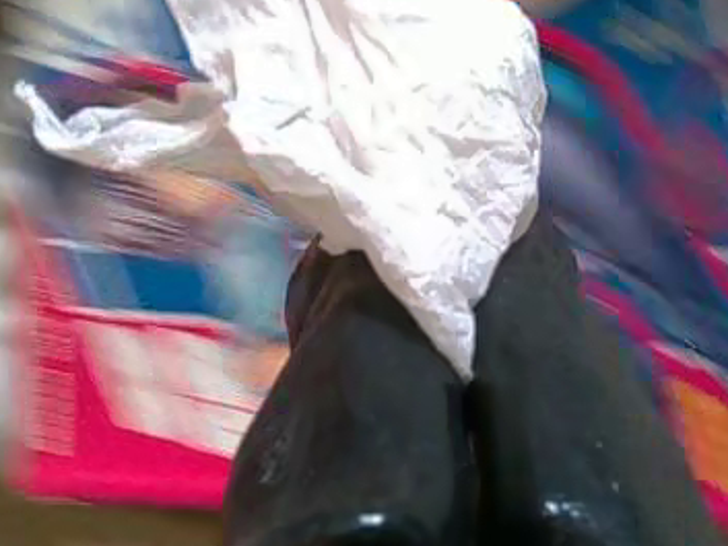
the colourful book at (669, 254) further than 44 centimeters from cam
No.
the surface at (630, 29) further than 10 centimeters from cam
Yes.
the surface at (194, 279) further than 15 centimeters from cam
Yes.
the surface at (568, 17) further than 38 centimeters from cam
No.
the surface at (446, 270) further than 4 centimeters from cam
Yes.
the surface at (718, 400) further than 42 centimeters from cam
No.
